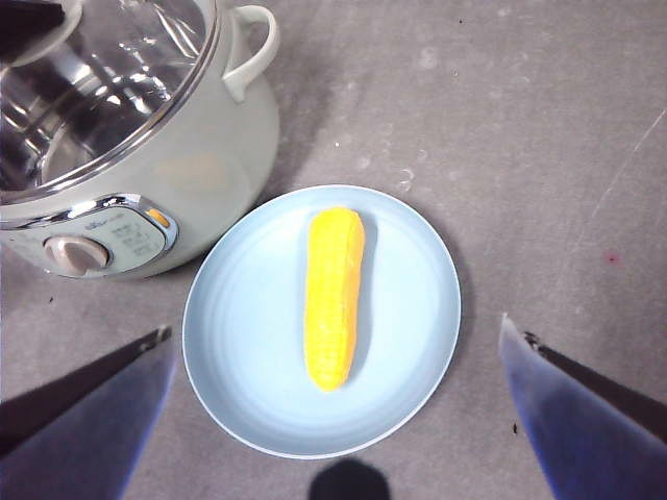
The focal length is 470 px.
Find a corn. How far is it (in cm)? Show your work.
Location: (334, 297)
Edge pixels: (328, 391), (338, 208)
Span in pixels = sqrt((338 - 328)^2 + (391 - 208)^2) = 183 px
Actual span ≈ 12.9 cm
Distance from the camera = focal length * actual span / span in pixels = 470 * 12.9 / 183 = 33.1 cm
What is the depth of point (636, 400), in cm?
7.4
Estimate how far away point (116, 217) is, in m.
0.31
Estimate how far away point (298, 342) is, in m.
0.34
